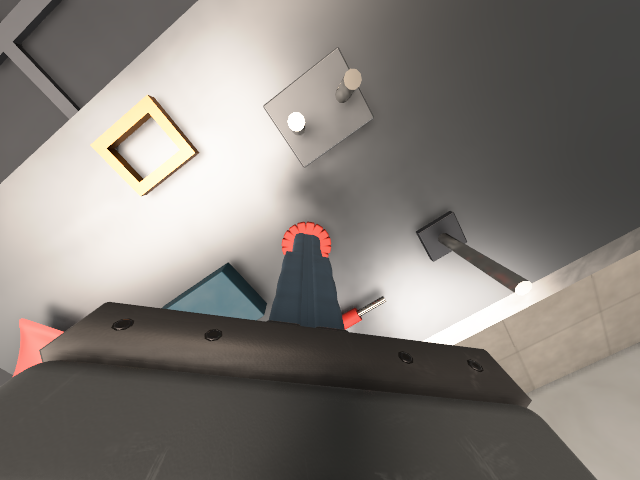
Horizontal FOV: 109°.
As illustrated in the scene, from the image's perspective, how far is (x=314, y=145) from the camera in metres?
0.273

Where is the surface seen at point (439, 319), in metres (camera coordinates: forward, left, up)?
(0.397, -0.206, -0.137)

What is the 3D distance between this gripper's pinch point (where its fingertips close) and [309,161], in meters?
0.123

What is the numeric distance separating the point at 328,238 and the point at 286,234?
58mm

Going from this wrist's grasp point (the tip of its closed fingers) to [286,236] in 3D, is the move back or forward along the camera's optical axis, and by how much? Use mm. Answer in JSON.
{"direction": "forward", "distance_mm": 110}

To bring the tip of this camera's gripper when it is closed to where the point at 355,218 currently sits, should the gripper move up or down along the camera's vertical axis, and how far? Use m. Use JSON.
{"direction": "up", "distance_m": 0.036}

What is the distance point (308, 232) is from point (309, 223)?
13 millimetres

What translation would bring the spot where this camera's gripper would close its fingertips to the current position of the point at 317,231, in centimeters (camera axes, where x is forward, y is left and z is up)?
(11.0, -1.0, 1.8)

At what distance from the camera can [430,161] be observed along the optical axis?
0.989 feet

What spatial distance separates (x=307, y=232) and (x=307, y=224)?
0.037 ft

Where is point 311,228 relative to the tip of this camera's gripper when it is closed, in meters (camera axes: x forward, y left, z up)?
(0.108, -0.001, 0.022)

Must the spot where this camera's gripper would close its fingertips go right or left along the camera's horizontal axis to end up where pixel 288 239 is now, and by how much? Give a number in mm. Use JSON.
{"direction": "left", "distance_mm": 31}

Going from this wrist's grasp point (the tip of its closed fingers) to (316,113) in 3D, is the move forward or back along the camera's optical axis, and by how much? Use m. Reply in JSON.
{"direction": "forward", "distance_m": 0.053}

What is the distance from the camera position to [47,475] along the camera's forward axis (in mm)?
35

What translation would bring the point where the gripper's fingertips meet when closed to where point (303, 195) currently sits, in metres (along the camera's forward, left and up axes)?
(0.099, 0.009, 0.065)

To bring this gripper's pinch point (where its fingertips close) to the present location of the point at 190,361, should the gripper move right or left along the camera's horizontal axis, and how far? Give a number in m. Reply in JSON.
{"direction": "left", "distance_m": 0.019}

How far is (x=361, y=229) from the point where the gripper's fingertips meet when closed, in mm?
143

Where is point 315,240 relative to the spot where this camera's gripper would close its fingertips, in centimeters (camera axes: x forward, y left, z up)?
(-1.7, -0.9, 0.6)

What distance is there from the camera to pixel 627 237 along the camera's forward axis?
1.301 ft

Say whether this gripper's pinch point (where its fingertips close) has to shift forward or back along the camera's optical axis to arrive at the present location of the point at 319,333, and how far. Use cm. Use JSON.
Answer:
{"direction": "back", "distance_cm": 13.3}
